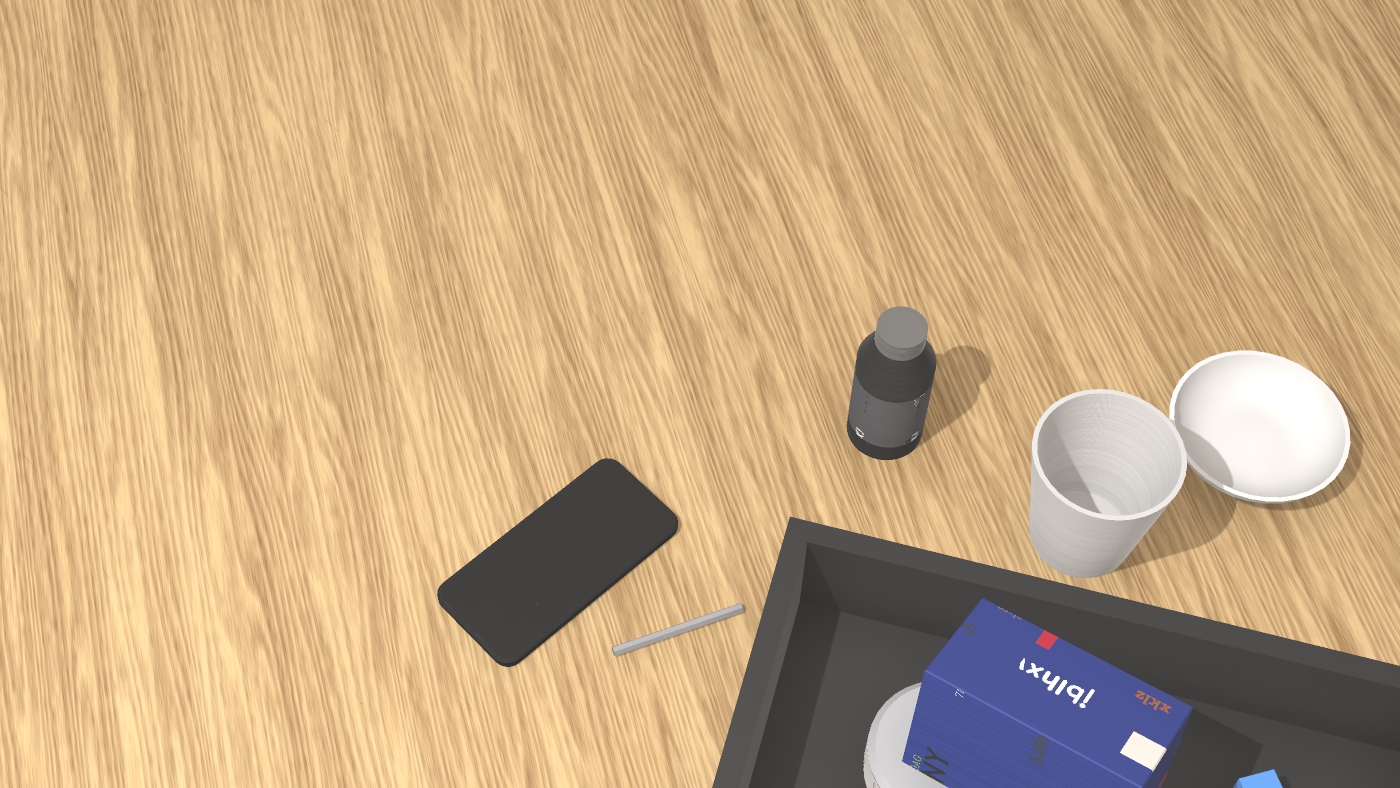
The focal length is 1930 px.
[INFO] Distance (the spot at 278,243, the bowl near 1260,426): 65.0cm.
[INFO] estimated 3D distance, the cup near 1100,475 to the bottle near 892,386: 14.5cm.
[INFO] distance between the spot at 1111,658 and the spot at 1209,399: 21.2cm.
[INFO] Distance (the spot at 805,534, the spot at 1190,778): 25.6cm.
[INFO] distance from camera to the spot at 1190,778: 108.6cm.
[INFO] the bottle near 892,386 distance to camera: 113.7cm.
